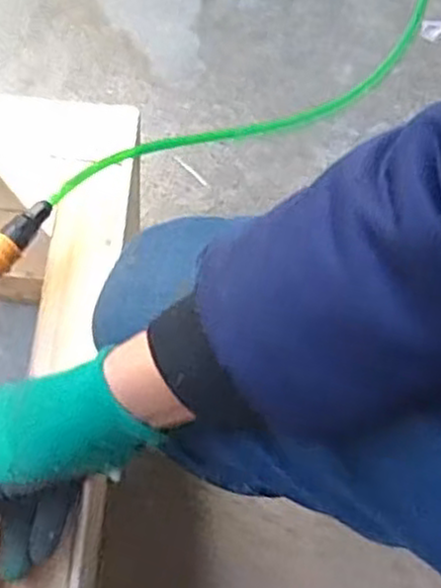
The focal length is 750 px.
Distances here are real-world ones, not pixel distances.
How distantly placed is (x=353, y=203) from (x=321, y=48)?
0.69 metres

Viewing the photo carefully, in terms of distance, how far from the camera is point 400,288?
12.80 inches

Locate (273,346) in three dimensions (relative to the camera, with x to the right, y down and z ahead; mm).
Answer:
(24, 23, 354)

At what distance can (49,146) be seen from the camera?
23.01 inches

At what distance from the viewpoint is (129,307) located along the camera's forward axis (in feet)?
1.56

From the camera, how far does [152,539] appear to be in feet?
2.46

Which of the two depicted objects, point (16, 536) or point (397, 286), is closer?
point (397, 286)

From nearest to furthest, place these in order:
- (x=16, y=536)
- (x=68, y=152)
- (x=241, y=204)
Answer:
1. (x=16, y=536)
2. (x=68, y=152)
3. (x=241, y=204)

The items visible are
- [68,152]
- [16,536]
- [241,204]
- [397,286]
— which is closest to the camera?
[397,286]

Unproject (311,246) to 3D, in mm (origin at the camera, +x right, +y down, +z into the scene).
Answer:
(40, -22, 338)

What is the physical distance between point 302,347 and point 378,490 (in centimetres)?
13.1

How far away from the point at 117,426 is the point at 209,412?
0.06 metres

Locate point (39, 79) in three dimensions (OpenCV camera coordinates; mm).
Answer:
(-229, -269, 904)

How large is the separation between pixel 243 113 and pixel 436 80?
0.25 meters

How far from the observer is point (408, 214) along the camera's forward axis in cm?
31.7

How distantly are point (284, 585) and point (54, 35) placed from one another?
26.86 inches

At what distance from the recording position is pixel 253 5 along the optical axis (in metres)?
0.98

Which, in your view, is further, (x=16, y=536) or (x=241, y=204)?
(x=241, y=204)

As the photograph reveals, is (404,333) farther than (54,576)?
No

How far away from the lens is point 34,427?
421 mm

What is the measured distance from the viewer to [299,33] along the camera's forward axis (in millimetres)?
964

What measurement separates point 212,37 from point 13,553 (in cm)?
70.4

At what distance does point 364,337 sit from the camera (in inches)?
13.38
